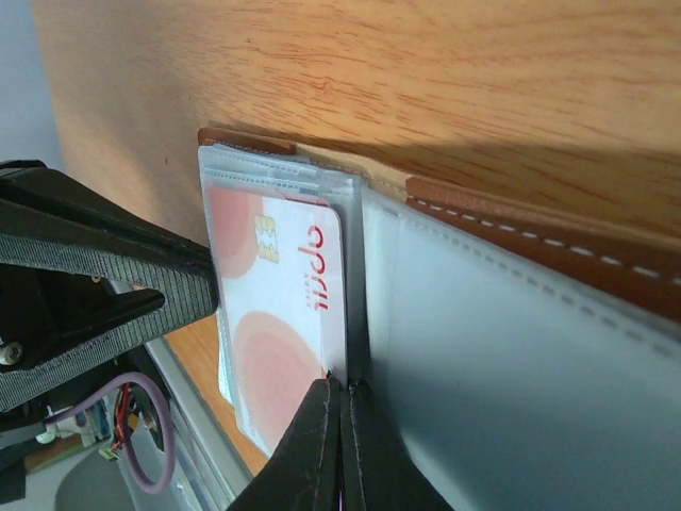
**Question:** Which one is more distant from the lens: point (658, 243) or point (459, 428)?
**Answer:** Of point (658, 243) and point (459, 428), the more remote from the camera is point (459, 428).

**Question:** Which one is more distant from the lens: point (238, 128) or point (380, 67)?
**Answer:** Of point (238, 128) and point (380, 67), the more remote from the camera is point (238, 128).

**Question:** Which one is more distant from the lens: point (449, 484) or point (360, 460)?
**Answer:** Of point (449, 484) and point (360, 460), the more remote from the camera is point (449, 484).

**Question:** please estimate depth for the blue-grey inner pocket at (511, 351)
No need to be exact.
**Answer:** From the look of it, the blue-grey inner pocket at (511, 351) is 64 mm from the camera.

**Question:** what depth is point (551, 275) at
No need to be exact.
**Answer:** In this image, the depth of point (551, 275) is roughly 59 mm.

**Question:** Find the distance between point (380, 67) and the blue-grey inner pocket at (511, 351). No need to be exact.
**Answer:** The direct distance between point (380, 67) and the blue-grey inner pocket at (511, 351) works out to 54 mm.

